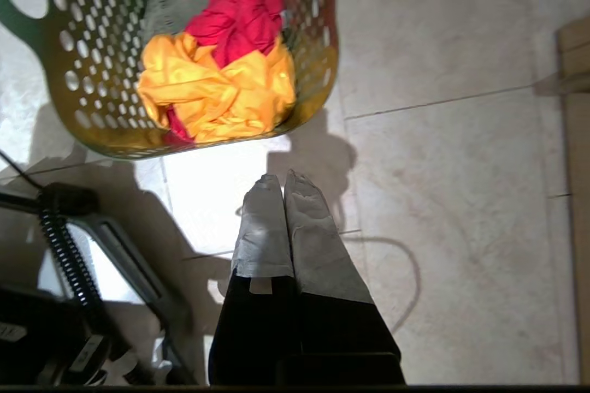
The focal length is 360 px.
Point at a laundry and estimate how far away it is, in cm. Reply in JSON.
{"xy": [216, 91], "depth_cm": 46.3}
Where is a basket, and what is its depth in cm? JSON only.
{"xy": [85, 40], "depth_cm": 40.3}
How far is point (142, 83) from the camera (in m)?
0.502
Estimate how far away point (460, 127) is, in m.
0.627
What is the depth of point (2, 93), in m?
0.652
